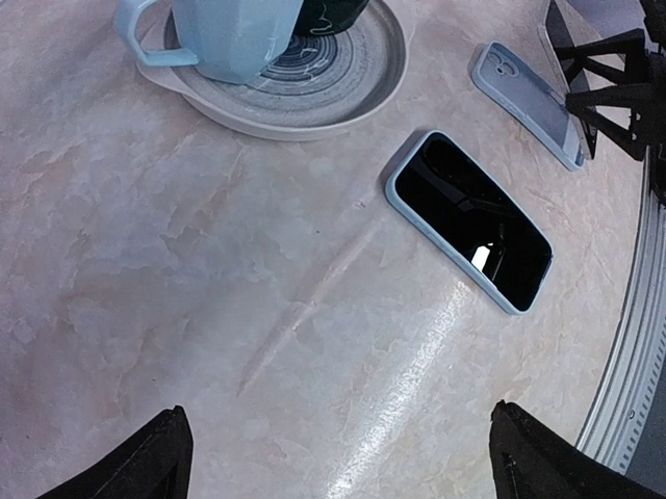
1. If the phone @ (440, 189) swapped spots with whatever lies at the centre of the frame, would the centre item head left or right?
right
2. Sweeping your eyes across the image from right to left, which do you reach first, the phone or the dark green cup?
the phone
